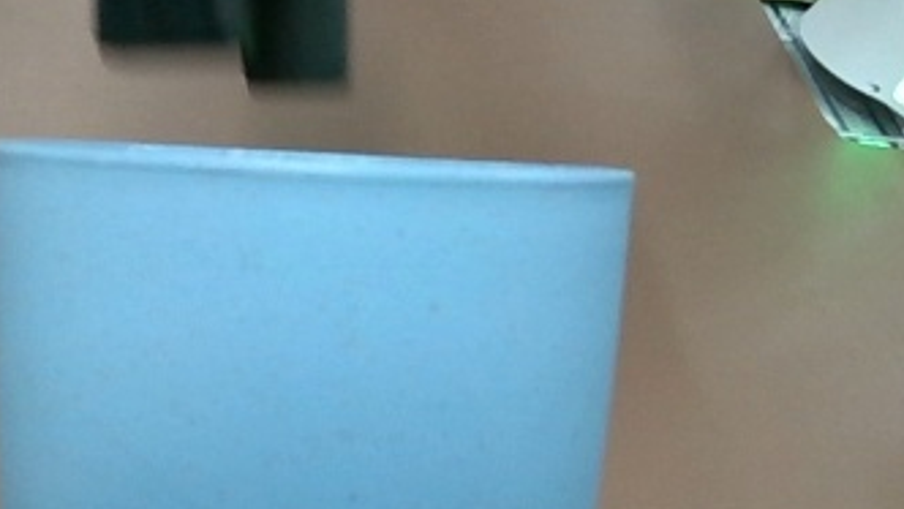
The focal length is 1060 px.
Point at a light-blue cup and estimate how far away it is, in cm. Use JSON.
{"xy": [306, 382], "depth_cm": 11.8}
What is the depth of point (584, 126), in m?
0.803
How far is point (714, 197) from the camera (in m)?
0.774
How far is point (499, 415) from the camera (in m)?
0.125
